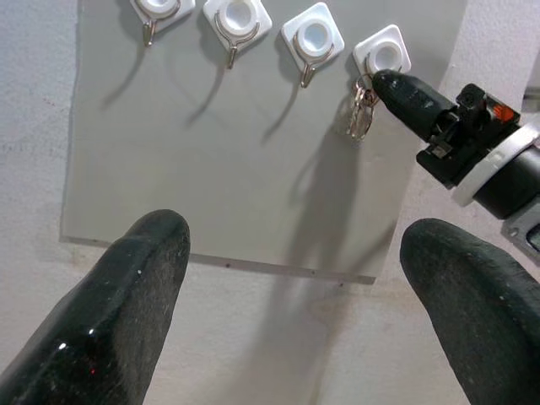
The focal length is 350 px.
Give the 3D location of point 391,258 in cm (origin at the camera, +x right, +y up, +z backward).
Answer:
(11.8, -5.9, -34.7)

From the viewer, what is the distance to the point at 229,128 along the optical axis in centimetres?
28.4

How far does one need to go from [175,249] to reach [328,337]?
1.026ft

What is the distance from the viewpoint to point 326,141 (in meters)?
0.30

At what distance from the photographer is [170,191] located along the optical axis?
0.29 metres

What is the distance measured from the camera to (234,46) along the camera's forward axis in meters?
0.27

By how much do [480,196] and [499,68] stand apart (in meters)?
0.17

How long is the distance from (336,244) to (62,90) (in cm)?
26.3

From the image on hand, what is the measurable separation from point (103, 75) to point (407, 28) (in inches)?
9.76

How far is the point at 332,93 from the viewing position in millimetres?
290

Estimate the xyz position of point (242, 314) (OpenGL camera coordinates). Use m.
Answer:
(-0.031, -0.111, -0.335)

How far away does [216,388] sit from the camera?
0.35 metres

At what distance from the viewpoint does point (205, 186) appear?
0.29 metres

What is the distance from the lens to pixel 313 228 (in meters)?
0.32

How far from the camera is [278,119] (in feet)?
0.95

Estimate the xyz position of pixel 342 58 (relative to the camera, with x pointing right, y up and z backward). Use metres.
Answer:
(0.056, 0.117, -0.285)

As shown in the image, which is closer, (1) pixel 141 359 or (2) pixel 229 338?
(1) pixel 141 359

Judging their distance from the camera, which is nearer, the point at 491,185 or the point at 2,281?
the point at 491,185

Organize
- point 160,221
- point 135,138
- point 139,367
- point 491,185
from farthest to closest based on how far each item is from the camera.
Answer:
point 135,138
point 491,185
point 160,221
point 139,367

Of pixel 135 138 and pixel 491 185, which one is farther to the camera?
pixel 135 138

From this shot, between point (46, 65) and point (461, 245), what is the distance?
0.965 ft

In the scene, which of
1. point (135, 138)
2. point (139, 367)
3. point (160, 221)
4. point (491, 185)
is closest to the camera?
point (139, 367)
